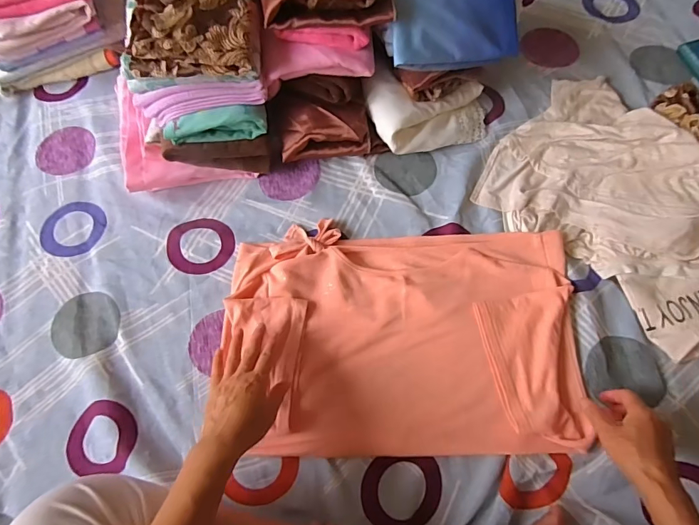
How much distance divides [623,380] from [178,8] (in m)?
0.69

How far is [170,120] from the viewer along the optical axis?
0.56 metres

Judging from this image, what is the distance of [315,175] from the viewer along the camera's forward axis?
64.0 cm

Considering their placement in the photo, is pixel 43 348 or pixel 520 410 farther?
pixel 43 348

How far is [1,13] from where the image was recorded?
0.60 m

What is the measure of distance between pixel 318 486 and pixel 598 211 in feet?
1.69

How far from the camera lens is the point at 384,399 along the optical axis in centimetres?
51.8

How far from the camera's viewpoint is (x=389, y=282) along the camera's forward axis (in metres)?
0.57

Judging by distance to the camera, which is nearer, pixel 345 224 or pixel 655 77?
pixel 345 224

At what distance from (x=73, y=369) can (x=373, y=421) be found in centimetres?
38.8

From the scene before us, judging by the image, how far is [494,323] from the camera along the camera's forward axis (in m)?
0.54

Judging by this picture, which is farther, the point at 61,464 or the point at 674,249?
the point at 674,249

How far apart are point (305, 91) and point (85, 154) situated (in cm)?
37.3

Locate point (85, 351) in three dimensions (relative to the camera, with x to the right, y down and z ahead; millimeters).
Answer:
(-342, 115, 549)

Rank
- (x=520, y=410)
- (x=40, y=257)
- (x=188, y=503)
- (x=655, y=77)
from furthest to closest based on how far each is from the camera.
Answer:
(x=655, y=77) > (x=40, y=257) > (x=520, y=410) > (x=188, y=503)

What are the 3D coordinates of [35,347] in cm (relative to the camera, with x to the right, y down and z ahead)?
(-41.4, 11.2, 56.1)

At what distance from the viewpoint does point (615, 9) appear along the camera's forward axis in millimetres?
746

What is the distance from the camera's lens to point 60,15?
0.63m

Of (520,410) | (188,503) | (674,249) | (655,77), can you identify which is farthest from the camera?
(655,77)

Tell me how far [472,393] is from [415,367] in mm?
75

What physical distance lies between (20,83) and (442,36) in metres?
0.70

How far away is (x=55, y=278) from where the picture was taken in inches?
23.40

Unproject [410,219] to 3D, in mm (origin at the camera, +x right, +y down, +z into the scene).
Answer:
(87, -62, 611)
